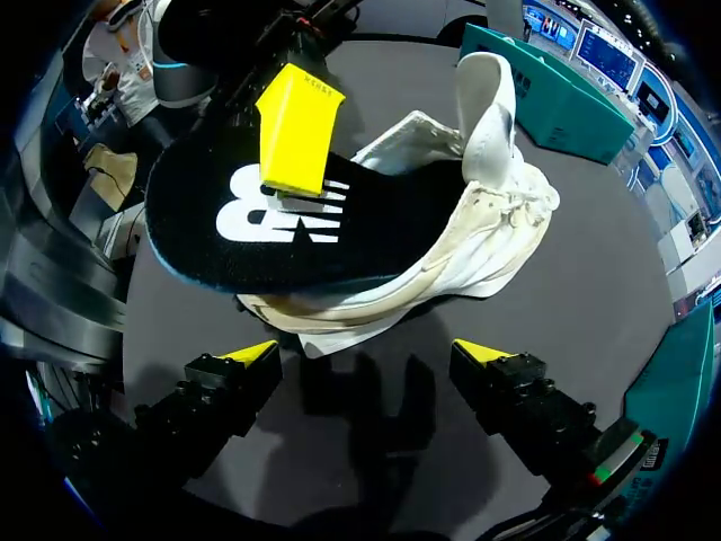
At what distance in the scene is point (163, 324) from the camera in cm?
17.5

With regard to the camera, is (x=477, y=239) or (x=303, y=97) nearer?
(x=303, y=97)

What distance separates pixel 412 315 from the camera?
18.5 cm

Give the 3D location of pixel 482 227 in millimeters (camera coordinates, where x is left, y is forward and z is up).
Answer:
(-59, 109, 16)

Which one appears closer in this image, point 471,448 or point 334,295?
point 334,295

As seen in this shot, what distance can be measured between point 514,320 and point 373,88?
1.365 feet

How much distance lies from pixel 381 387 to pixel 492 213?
0.463 feet

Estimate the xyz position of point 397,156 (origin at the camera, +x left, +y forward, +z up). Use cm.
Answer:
(-1.9, 13.2, 6.1)

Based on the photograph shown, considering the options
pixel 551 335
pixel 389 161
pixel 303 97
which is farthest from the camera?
pixel 551 335

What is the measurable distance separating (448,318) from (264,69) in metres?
0.214

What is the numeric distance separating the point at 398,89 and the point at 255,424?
0.507m

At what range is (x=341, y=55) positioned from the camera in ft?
1.490

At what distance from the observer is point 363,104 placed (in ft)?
1.048

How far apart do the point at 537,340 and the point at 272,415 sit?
24.0 cm

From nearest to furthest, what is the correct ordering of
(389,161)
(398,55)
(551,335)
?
(389,161)
(551,335)
(398,55)

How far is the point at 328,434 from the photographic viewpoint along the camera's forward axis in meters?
0.144

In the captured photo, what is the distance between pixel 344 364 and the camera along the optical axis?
0.169m

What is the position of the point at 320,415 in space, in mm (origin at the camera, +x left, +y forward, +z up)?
(34, 151, -118)

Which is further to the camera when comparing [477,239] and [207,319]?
[207,319]

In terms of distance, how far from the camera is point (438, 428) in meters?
0.145

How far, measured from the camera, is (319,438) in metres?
0.142

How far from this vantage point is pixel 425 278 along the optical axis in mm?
107

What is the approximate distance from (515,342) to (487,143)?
172 millimetres
